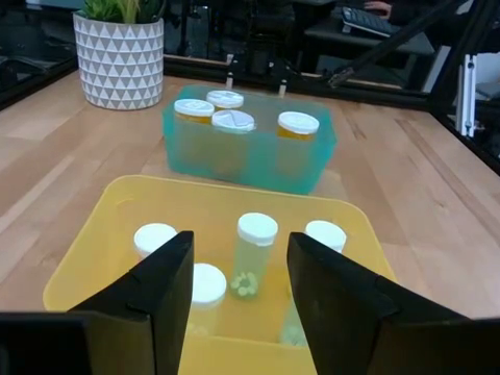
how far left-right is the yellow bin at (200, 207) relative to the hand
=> Probably 1.9 centimetres left.
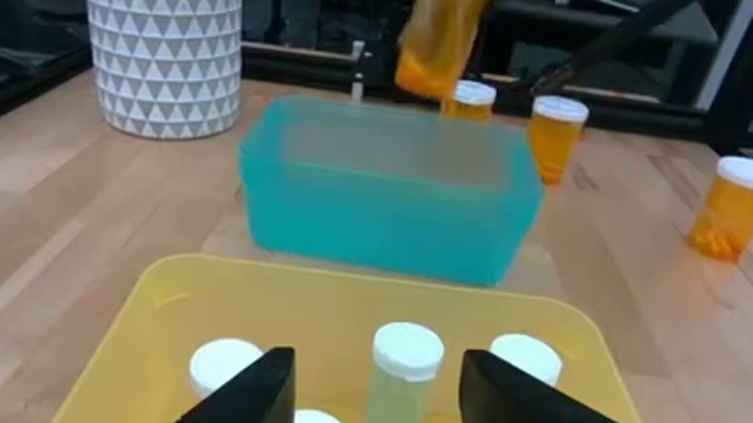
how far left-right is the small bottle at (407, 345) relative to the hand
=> Probably 2.1 centimetres right.
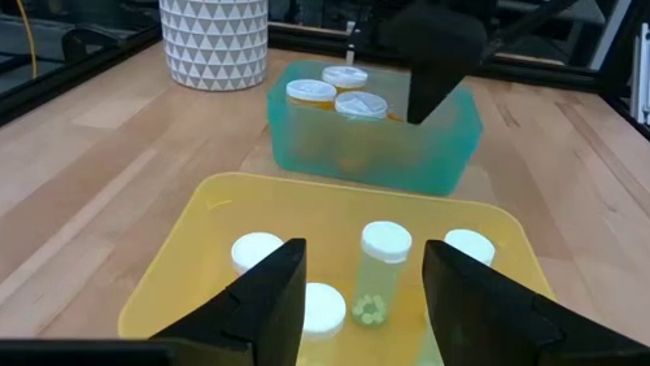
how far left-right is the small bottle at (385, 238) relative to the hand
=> Probably 2.1 centimetres right.
